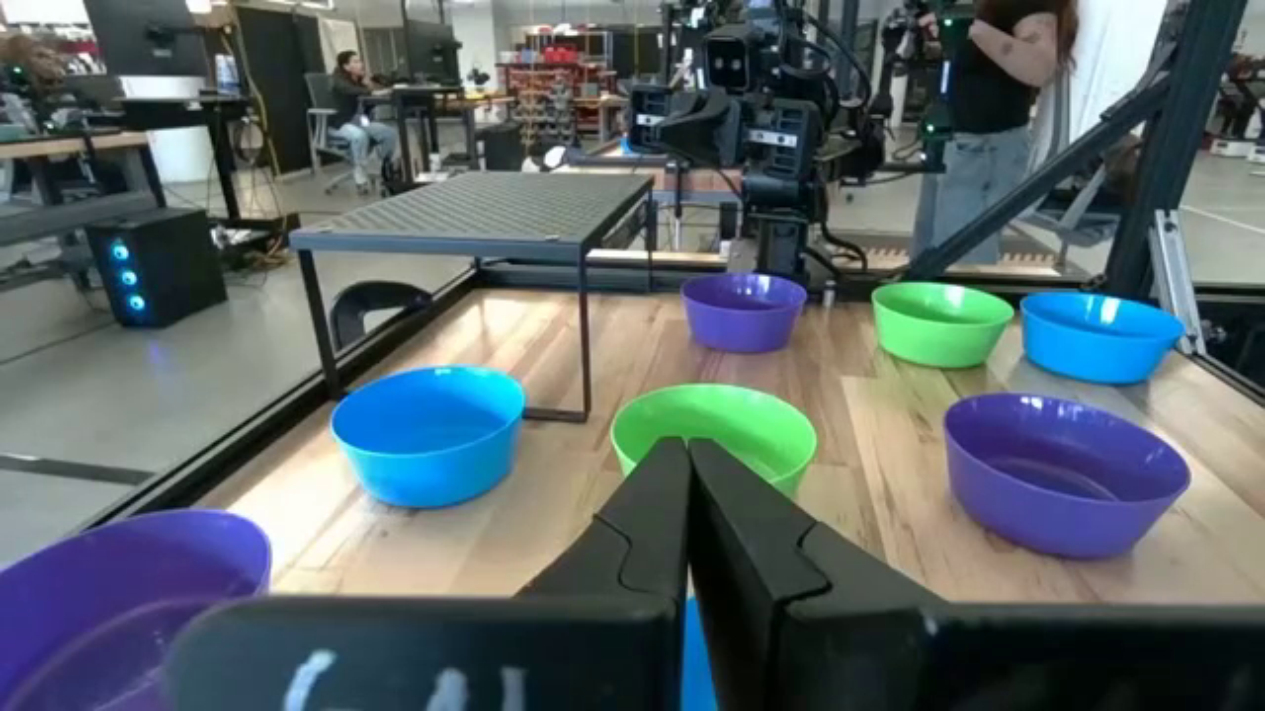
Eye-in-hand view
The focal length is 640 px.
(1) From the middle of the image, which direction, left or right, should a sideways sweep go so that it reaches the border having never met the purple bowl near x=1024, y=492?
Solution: Left
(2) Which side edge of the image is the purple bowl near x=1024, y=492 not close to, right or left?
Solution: Left
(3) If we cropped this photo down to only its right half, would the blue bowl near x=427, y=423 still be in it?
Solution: No
